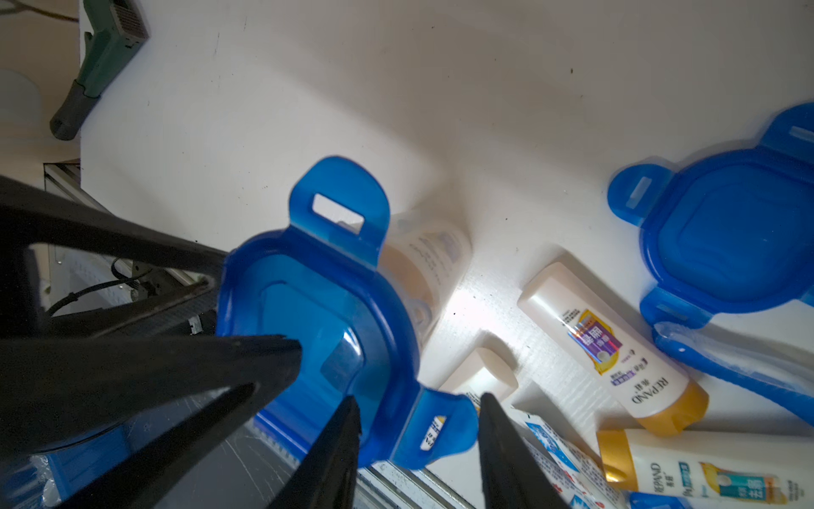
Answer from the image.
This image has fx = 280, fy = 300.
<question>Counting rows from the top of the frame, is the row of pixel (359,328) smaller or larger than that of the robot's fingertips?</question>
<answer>Smaller</answer>
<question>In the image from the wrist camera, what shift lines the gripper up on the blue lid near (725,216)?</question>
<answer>17.3 cm right and 3.2 cm up</answer>
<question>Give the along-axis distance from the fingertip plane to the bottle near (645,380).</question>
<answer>Around 6.0 cm</answer>
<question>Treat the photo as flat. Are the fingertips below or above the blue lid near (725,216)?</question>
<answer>Below</answer>
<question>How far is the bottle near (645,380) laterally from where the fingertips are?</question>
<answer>14.0 cm right</answer>
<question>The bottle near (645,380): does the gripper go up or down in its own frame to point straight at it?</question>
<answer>Down</answer>
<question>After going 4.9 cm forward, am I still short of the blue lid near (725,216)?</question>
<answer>Yes</answer>
